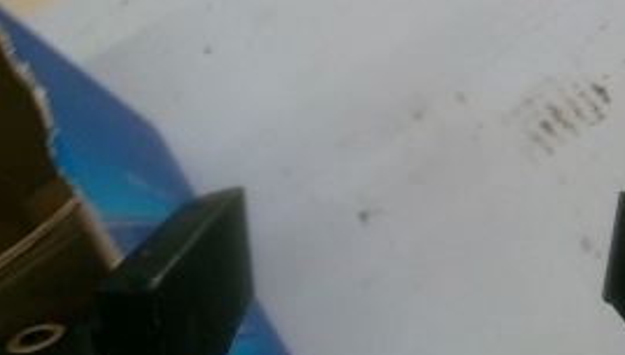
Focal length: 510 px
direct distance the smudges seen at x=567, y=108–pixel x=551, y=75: 1.0 in
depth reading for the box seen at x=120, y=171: 8.6 in
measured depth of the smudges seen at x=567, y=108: 12.6 in
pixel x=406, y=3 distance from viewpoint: 13.7 in
